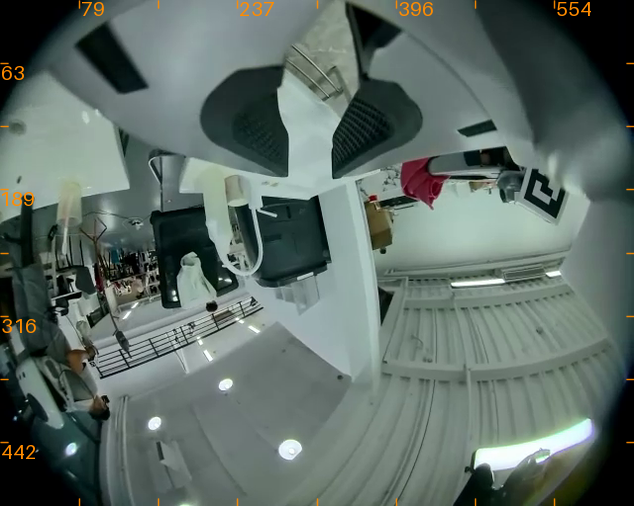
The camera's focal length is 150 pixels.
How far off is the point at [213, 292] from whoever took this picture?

2.6 feet

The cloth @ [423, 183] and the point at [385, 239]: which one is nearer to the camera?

the cloth @ [423, 183]

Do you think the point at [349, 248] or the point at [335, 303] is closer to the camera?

the point at [349, 248]

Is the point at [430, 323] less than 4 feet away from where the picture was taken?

no

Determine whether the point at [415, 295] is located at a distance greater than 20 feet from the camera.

no

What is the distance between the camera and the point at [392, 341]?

6.2 feet

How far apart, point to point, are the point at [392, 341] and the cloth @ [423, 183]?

8.2 feet

